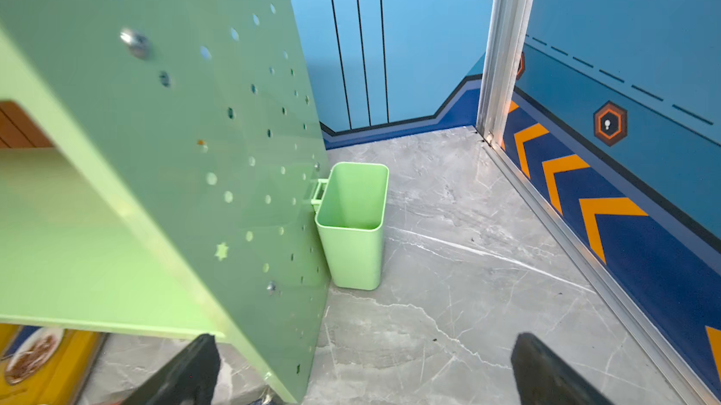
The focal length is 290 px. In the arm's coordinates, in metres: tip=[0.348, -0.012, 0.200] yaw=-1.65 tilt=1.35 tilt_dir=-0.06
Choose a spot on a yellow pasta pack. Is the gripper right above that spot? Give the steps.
Yellow pasta pack: at (44, 358)
Where the gripper would land: below the picture
Offset right in the picture ≈ -0.325 m
Offset up in the picture ≈ 0.076 m
Picture right, in the arm's axes = (cos(yaw), sin(yaw)) = (cos(-1.65), sin(-1.65)) = (-0.079, -0.997)
Picture up, in the arm's axes = (-sin(yaw), cos(yaw)) = (0.997, -0.079)
Move = offset right × picture right + offset up × picture up = -0.325 × (-0.079, -0.997) + 0.076 × (0.997, -0.079) = (0.101, 0.318) m
New position = tip + move = (0.348, -0.012) + (0.101, 0.318) = (0.449, 0.306) m
Length of the move = √(0.101² + 0.318²) = 0.334 m
Lined up (within 0.02 m)? 0.334 ≥ 0.02, so no
